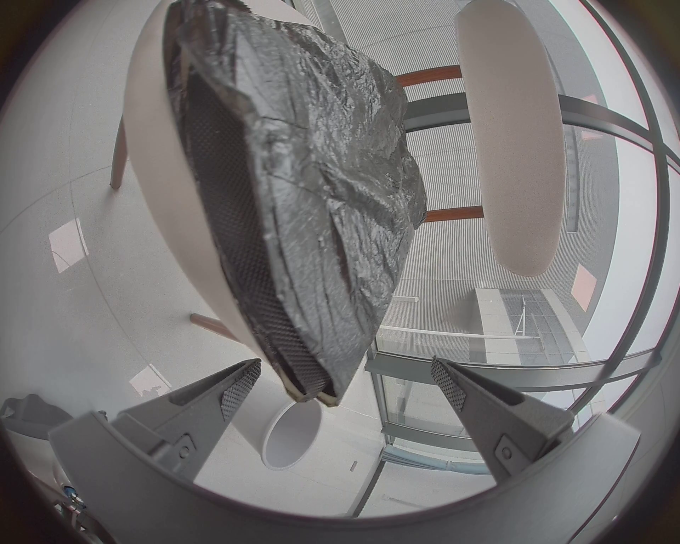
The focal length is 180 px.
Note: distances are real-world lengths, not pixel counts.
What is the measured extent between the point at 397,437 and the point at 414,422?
1.174 feet

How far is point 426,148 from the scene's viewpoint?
24.70 inches

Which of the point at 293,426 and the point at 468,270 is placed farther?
the point at 468,270

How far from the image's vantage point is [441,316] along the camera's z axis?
95.4 centimetres

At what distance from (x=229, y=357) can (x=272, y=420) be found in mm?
206

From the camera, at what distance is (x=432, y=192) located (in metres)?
0.70

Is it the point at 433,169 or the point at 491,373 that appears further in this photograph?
the point at 491,373

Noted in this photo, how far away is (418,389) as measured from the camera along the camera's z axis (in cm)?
129.9

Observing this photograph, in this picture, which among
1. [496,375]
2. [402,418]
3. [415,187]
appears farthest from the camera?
[402,418]

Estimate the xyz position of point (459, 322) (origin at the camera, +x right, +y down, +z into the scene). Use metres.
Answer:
(0.682, 0.285, 0.916)

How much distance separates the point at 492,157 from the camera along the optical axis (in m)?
0.22

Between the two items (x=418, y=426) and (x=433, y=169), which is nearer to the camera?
(x=433, y=169)

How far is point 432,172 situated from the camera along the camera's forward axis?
2.184ft

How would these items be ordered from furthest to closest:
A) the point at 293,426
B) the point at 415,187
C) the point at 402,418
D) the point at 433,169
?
1. the point at 402,418
2. the point at 433,169
3. the point at 293,426
4. the point at 415,187

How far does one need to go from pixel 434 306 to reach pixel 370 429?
4.728 ft

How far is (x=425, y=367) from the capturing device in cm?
111.6

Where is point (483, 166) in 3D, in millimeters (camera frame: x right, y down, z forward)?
(271, -199, 259)

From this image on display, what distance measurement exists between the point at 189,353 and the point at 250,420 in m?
0.22

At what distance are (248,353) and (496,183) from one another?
724 mm

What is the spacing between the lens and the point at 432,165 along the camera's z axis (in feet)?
2.13

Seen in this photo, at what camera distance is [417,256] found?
0.88 meters

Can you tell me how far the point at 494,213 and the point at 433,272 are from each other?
638mm

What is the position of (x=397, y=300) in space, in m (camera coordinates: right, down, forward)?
(0.342, 0.166, 1.042)
